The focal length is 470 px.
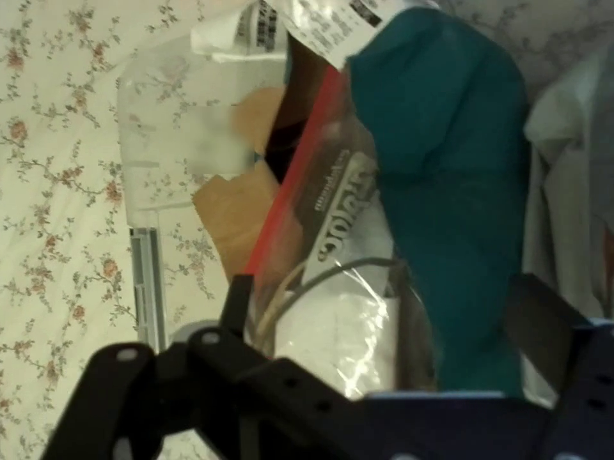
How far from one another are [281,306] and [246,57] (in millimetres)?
165

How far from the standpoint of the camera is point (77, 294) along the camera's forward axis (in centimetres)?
77.4

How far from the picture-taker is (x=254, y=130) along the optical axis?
0.307m

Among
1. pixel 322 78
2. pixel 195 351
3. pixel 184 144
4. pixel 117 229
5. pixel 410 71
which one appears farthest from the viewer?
pixel 117 229

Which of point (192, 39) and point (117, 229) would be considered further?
point (117, 229)

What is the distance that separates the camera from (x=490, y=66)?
263mm

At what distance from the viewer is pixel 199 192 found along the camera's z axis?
34.4 cm

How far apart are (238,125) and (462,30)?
147mm

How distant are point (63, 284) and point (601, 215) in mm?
782

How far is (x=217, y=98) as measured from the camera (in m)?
0.325

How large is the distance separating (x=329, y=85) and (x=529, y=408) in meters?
0.231

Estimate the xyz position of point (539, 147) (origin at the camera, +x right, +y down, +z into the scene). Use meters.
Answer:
(0.122, -0.044, 0.250)

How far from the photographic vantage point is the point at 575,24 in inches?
16.94

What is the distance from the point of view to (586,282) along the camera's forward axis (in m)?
0.237

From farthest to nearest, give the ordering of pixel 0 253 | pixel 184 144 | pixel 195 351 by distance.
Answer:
pixel 0 253, pixel 184 144, pixel 195 351

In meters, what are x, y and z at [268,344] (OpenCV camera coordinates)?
(-0.023, 0.069, 0.283)

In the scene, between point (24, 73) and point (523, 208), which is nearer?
point (523, 208)

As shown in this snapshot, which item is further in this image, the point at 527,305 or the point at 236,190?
the point at 236,190

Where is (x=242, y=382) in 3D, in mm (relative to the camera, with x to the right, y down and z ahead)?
(-13, 30, 92)

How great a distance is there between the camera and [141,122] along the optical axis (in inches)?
14.11

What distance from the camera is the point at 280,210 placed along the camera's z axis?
0.288 metres

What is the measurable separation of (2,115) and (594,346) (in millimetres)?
975

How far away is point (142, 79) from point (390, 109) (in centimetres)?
20.5
